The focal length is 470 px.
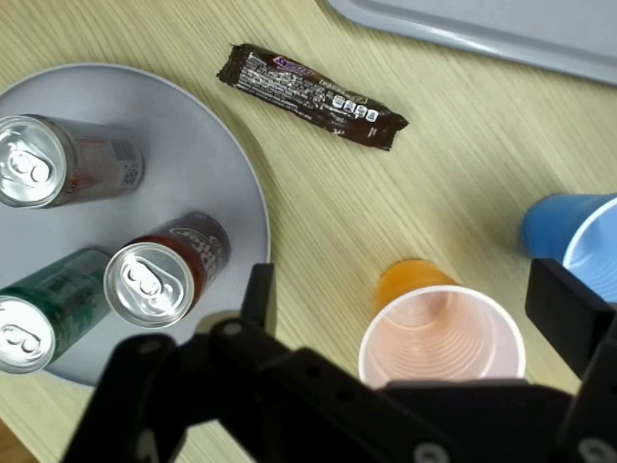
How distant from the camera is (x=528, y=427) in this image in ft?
0.28

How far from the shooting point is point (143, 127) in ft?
1.20

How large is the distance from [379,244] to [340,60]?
143 millimetres

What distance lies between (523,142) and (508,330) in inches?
6.19

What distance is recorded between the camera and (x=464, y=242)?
0.37 m

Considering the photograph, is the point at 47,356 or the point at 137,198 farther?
the point at 137,198

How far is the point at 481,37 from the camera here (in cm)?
33.2

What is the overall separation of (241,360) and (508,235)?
310 millimetres

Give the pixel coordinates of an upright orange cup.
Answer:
(412, 278)

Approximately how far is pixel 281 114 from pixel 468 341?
0.21 m

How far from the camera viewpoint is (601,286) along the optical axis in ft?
1.08

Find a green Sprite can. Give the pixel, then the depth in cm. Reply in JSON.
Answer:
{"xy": [69, 290], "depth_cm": 31.4}

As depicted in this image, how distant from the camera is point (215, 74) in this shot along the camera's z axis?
1.171 ft

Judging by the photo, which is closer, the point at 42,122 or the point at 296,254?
the point at 42,122

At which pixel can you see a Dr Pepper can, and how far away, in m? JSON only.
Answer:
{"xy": [204, 240], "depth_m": 0.322}

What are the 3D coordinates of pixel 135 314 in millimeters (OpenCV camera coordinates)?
(-103, 50, 282)

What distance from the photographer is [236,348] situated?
10.9 centimetres

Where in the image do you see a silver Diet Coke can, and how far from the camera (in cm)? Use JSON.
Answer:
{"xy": [101, 161], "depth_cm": 30.6}

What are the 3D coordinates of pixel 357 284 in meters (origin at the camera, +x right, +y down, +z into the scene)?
(0.040, 0.043, 0.379)

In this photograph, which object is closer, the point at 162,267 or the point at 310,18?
the point at 162,267

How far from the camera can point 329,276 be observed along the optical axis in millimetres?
379

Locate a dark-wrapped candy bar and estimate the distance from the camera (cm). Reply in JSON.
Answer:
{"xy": [313, 96], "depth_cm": 32.8}

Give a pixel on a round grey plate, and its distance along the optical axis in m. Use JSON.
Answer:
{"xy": [187, 141], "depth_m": 0.365}
